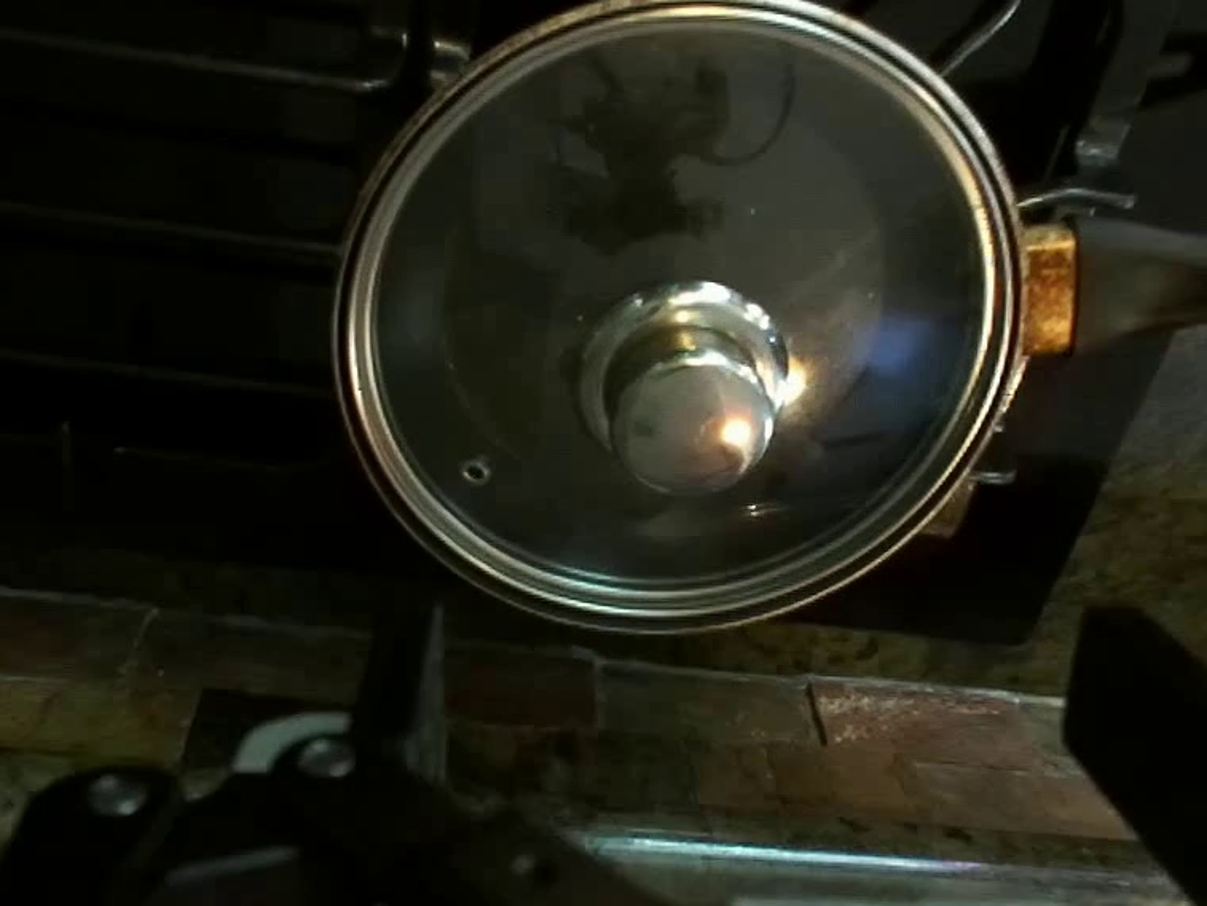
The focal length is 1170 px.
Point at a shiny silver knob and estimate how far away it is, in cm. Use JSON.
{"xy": [681, 377], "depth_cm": 30.2}
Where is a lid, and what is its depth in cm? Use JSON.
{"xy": [681, 289], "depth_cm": 32.0}
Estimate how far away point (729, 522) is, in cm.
37.6
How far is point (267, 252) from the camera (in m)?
0.367
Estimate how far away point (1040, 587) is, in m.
0.500
